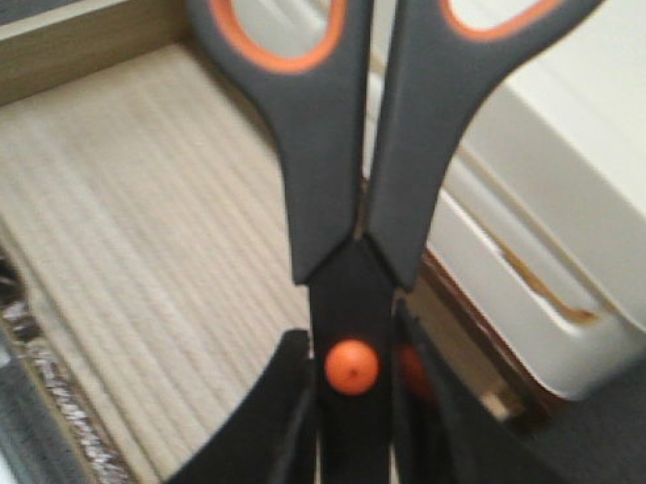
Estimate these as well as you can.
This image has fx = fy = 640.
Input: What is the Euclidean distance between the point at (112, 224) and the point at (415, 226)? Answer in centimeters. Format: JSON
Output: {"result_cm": 28}
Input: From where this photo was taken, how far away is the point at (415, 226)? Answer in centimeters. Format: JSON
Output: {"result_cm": 11}
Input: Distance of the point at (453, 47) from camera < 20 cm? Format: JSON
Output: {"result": true}
